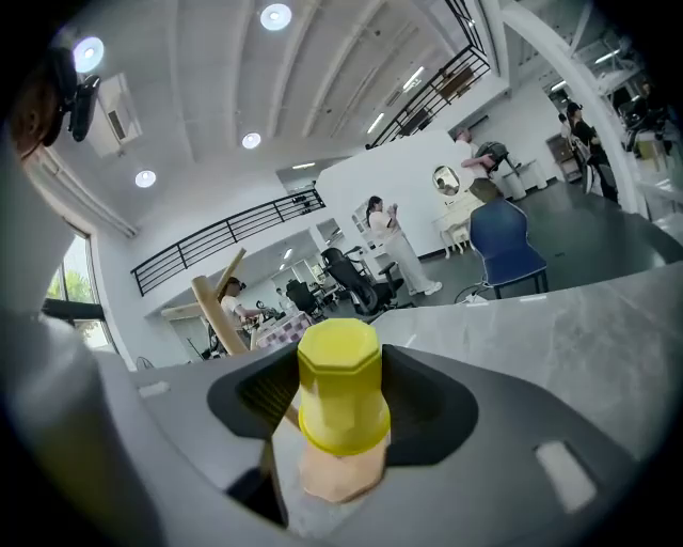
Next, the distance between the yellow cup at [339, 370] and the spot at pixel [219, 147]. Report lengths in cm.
Straight line: 690.2 cm.
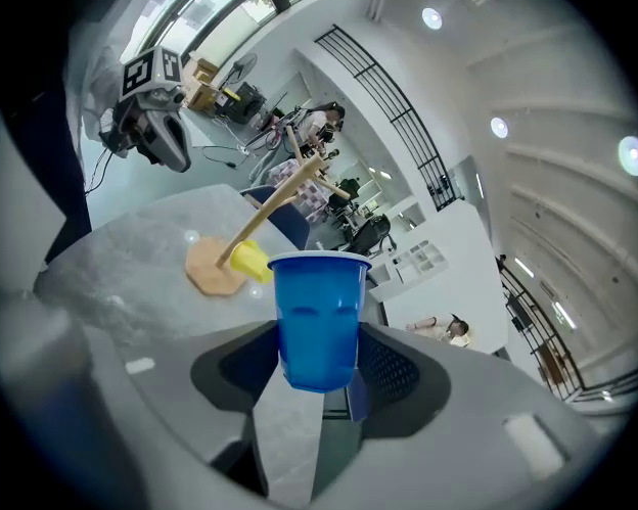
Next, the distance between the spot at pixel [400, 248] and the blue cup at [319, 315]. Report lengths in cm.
Straight line: 484.6 cm.
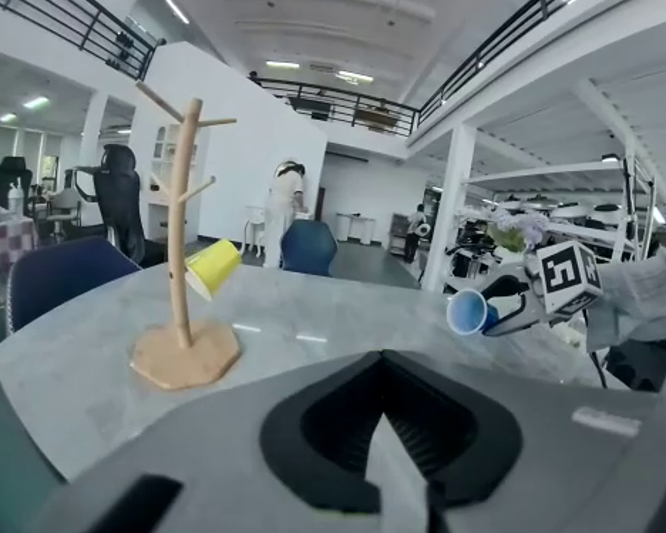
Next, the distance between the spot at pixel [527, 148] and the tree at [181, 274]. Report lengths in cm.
Straight line: 452.3 cm.
